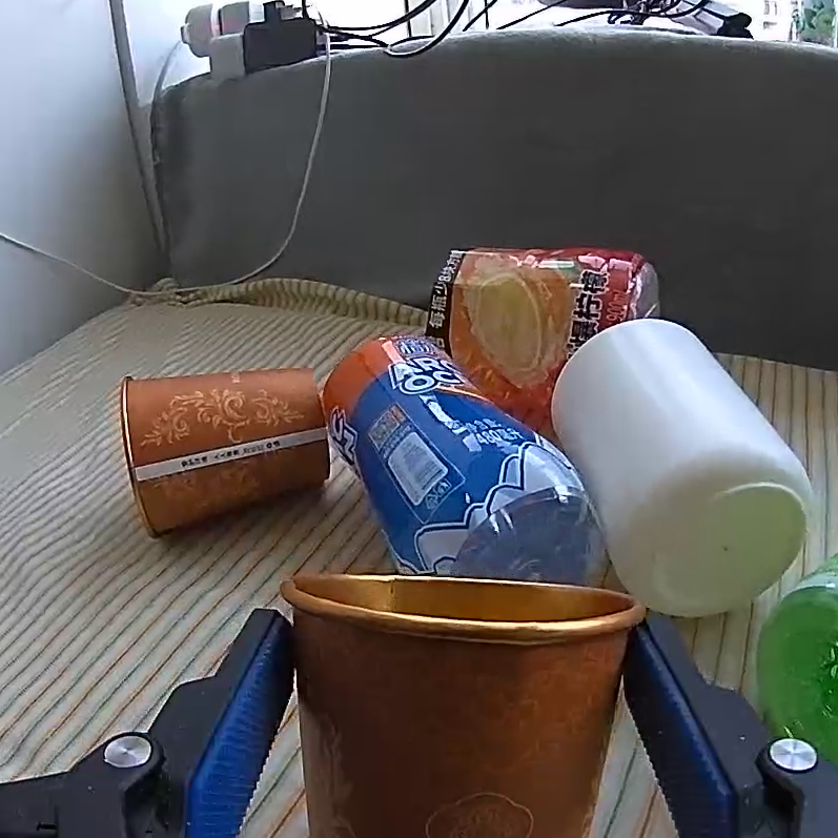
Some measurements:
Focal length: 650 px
The vector from the white container at pixel (701, 501) to the orange paper cup at pixel (211, 444) has a length of 18.5cm.
The orange paper cup at pixel (211, 444) is roughly 5.7cm across.
